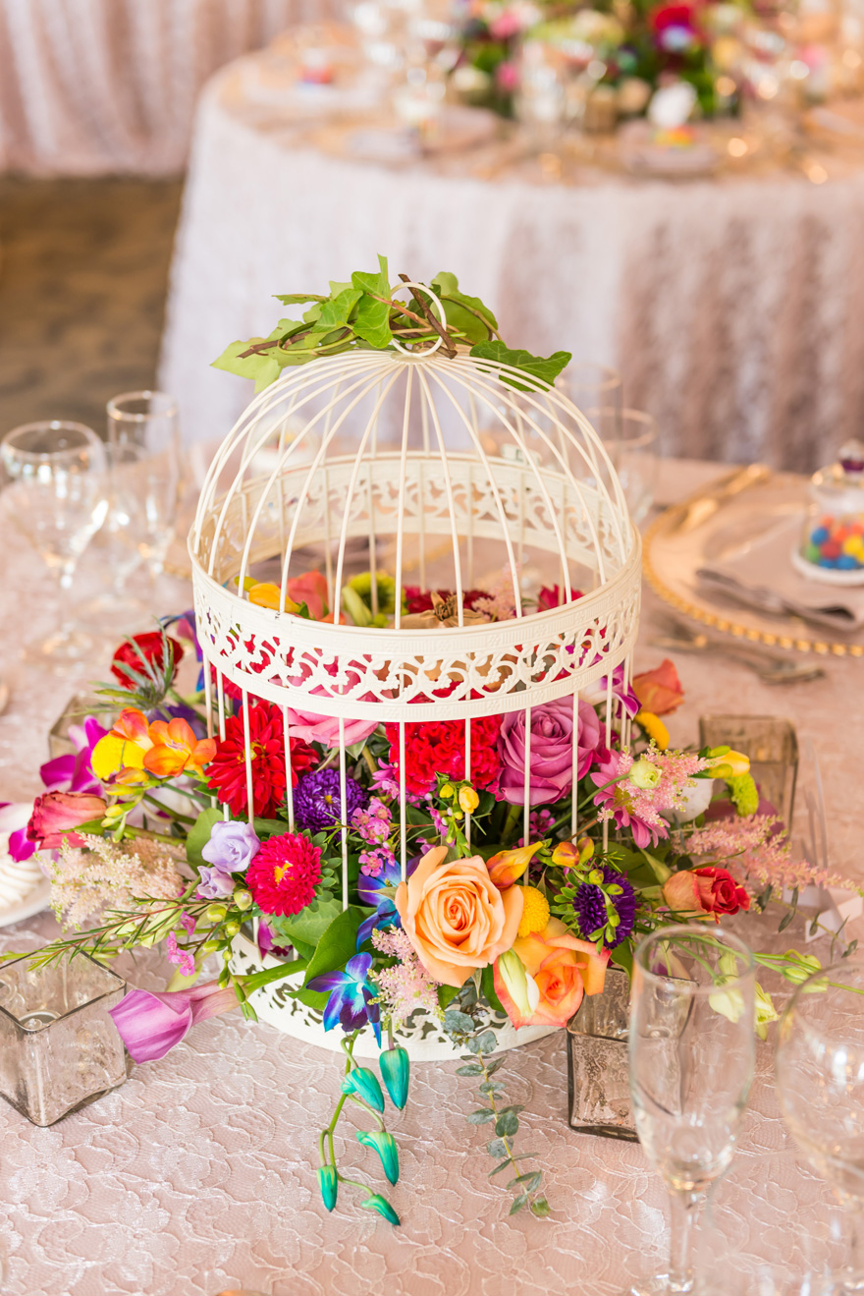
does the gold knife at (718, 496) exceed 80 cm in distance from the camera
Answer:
yes
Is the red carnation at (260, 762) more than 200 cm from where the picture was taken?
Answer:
no
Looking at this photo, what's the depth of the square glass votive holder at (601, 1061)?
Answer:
90.5 cm
